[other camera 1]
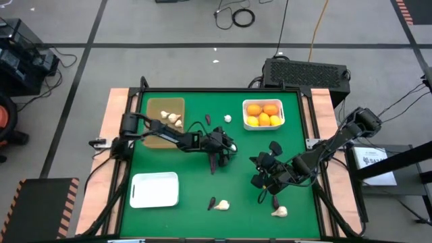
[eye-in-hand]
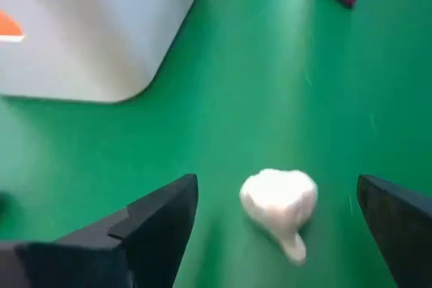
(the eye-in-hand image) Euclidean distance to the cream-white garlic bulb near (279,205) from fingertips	1 cm
